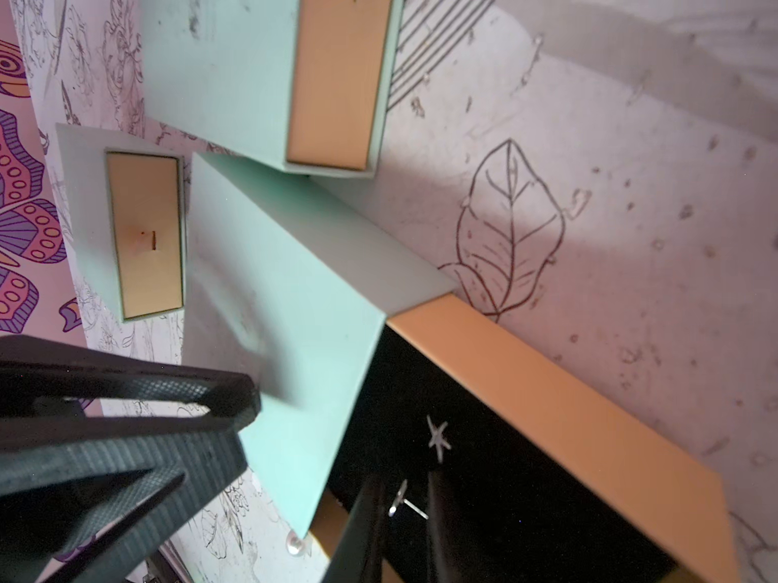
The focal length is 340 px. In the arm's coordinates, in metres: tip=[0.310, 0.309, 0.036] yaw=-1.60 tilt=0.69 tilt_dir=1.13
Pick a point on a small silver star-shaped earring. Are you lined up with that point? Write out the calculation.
Small silver star-shaped earring: pixel (437, 441)
Where the gripper would land if it went straight down: (418, 481)
Error right in the picture ≈ 0.007 m
Error up in the picture ≈ 0.014 m
Picture right, in the arm's axes = (cos(yaw), sin(yaw)) = (cos(-1.60), sin(-1.60)) = (-0.029, -1.000)
Picture up, in the arm's axes = (-sin(yaw), cos(yaw)) = (1.000, -0.029)
Move = error right × picture right + error up × picture up = 0.007 × (-0.029, -1.000) + 0.014 × (1.000, -0.029) = (0.014, -0.007) m
New position = tip + move = (0.310, 0.309) + (0.014, -0.007) = (0.324, 0.302) m
Distance to move = √(0.014² + (-0.007)²) = 0.016 m
Lined up (within 0.02 m)? 0.016 < 0.02, so yes
